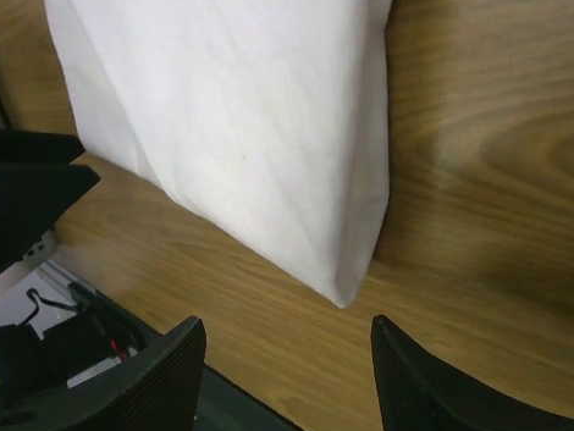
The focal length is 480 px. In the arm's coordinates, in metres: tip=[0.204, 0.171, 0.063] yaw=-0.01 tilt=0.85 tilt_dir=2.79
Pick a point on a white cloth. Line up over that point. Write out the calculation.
White cloth: pixel (230, 83)
Spot straight below the gripper: (368, 273)
Error right in the picture ≈ -0.062 m
Error up in the picture ≈ 0.056 m
Picture right, in the arm's axes = (cos(yaw), sin(yaw)) = (cos(-0.01), sin(-0.01)) = (1.000, -0.010)
Picture up, in the arm's axes = (-sin(yaw), cos(yaw)) = (0.010, 1.000)
Move = error right × picture right + error up × picture up = -0.062 × (1.000, -0.010) + 0.056 × (0.010, 1.000) = (-0.061, 0.057) m
New position = tip + move = (0.204, 0.171) + (-0.061, 0.057) = (0.143, 0.228) m
Distance to move = √((-0.061)² + 0.057²) = 0.083 m
Lined up before the move (within 0.02 m)? 0.083 ≥ 0.02, so no
